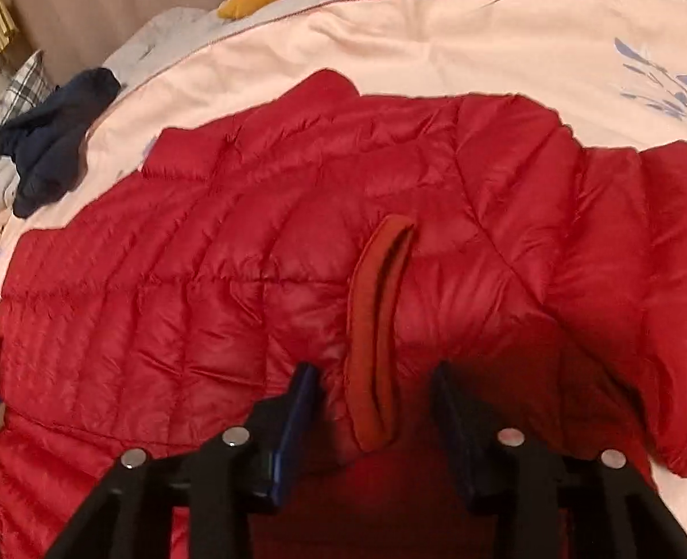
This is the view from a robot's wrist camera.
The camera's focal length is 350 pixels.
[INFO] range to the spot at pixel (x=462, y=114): 6 inches
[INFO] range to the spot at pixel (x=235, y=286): 6 inches
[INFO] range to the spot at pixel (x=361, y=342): 4 inches
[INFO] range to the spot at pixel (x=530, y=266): 4 inches
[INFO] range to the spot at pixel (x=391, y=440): 4 inches
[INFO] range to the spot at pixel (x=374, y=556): 3 inches
